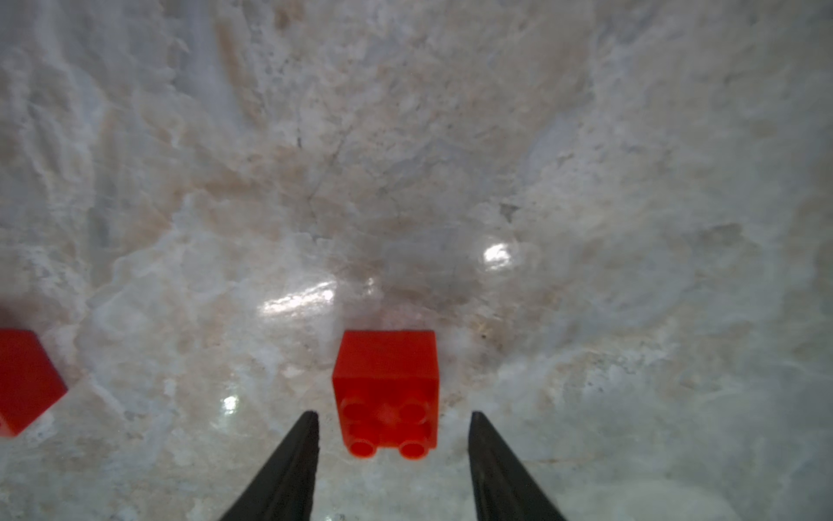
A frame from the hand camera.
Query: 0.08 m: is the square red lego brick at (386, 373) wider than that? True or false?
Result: False
